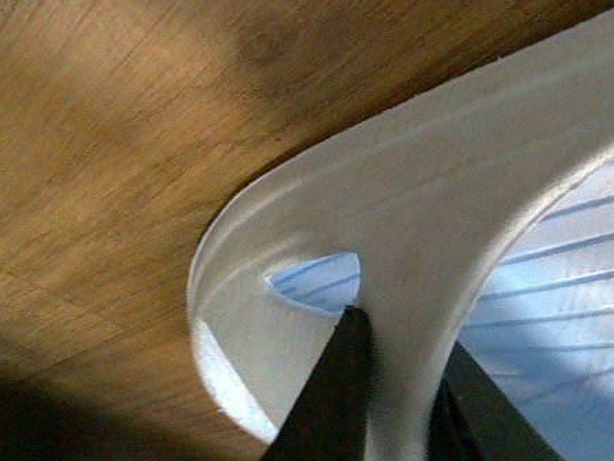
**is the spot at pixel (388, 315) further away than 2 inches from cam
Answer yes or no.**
yes

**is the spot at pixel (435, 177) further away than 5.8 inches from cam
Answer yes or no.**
no

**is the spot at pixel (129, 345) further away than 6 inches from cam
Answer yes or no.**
yes

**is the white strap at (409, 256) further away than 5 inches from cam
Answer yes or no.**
no

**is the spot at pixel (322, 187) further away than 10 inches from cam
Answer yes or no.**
no

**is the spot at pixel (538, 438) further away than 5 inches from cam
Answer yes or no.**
no

